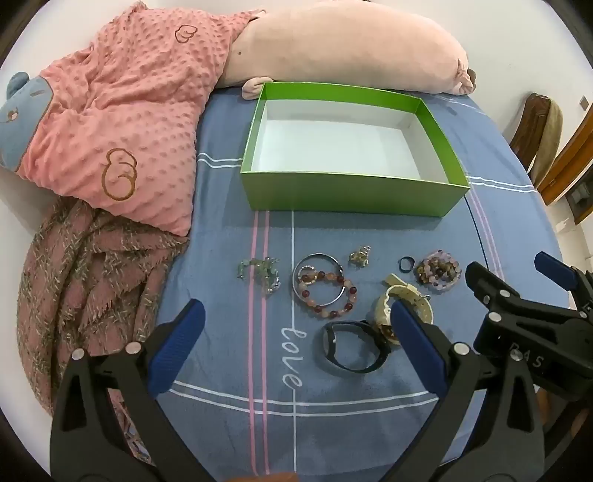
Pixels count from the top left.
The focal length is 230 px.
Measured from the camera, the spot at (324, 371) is 203 mm away.
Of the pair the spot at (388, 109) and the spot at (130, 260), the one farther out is the spot at (388, 109).
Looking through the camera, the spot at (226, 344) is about 214 mm away.
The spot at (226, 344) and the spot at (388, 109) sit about 429 mm from each other.
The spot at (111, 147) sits 167 mm from the camera.
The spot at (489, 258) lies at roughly 254 mm from the camera.
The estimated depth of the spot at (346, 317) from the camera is 228 mm.
